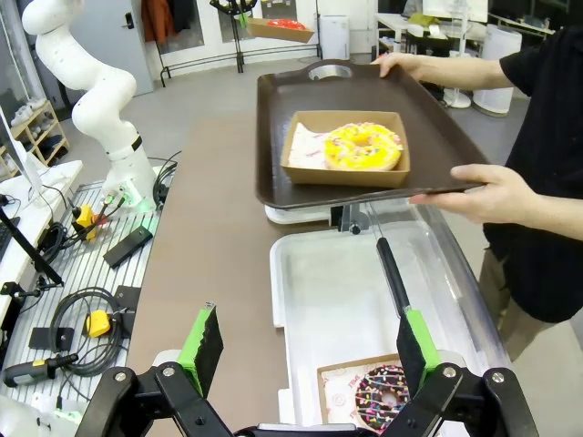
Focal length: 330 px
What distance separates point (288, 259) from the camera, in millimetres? approximately 588 millimetres
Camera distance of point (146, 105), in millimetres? approximately 3376 millimetres
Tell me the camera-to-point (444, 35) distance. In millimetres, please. approximately 2276 millimetres
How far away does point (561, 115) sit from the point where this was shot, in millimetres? approximately 365 millimetres
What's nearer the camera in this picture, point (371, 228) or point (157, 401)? point (157, 401)
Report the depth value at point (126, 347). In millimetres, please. approximately 638 millimetres
